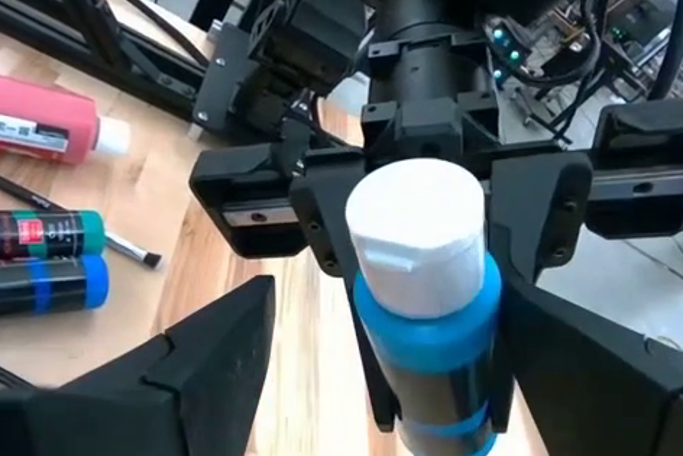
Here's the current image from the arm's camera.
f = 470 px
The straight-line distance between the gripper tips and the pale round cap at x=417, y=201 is 2.7 cm.
